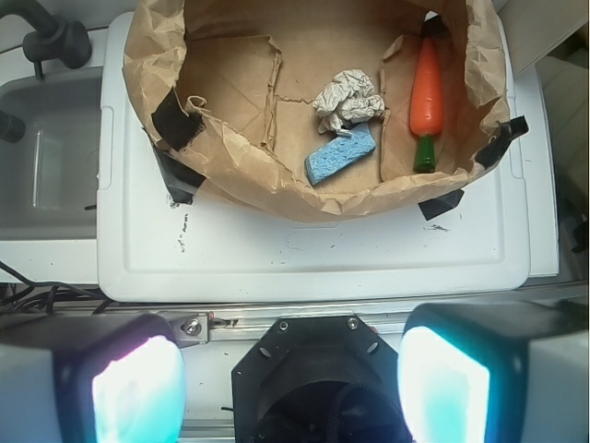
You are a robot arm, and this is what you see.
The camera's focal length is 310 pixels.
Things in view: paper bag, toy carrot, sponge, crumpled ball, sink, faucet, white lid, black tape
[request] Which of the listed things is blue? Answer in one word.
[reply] Sponge
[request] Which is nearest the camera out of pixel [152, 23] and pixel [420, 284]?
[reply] Looks like pixel [152, 23].
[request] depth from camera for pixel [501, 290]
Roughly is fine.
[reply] It's 0.28 m away.
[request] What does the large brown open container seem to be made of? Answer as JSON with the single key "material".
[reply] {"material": "paper"}
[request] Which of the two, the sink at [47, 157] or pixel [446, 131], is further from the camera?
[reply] The sink at [47, 157].
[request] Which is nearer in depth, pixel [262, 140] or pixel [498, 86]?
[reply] Pixel [498, 86] is nearer.
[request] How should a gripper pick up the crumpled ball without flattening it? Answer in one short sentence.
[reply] Close the fingers gently around its sides and lift it with light force.
